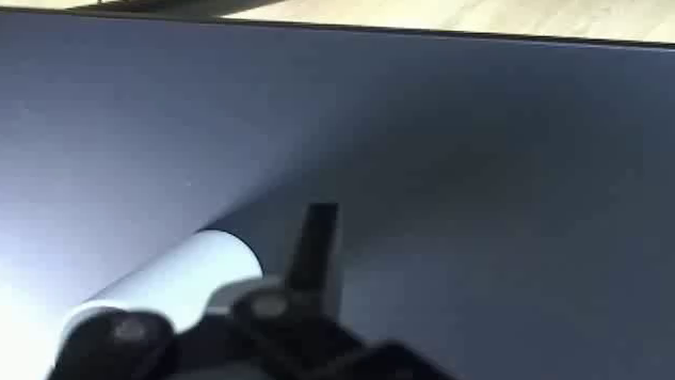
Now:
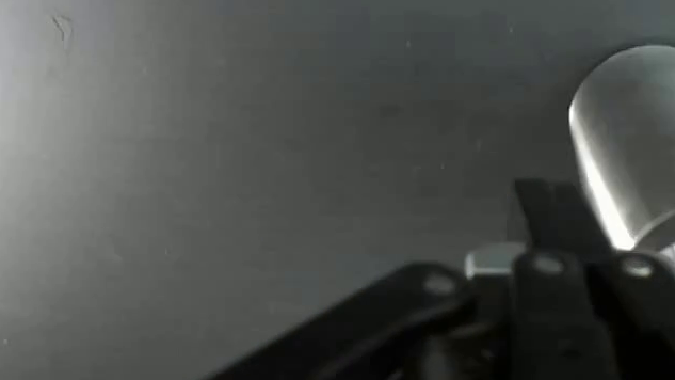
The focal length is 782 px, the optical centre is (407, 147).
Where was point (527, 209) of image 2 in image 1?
on the gripper
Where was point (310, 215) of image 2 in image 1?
out of view
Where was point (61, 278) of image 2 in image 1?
out of view
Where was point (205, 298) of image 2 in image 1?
out of view
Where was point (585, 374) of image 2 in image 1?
on the gripper
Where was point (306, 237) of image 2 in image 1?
out of view
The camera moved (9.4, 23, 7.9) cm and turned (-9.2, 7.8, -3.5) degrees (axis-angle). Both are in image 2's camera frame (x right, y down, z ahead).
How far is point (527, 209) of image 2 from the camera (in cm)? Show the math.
Same point in image 1: it moves with the camera, so can't triangulate
Depth by eye ≈ 15.4 cm
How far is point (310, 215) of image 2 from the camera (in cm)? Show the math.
Same point in image 1: out of view, so can't triangulate
Depth by eye ≈ 56.6 cm
